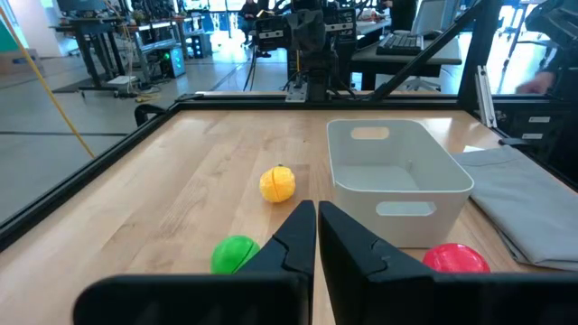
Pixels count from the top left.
Gripper direction (vertical, image) to get closer to the red ball at 450,257: down.
Left/right direction to push the green ball at 237,248 to the red ball at 450,257: right.
Pushing the yellow fruit at 277,179 to the red ball at 450,257 moves it, in depth from the camera, closer
To place the red ball at 450,257 at the yellow fruit at 277,179, the robot would have to move it horizontally to the left in the image.
Toward the yellow fruit at 277,179, the green ball at 237,248 must move in the image in this vertical direction: up.
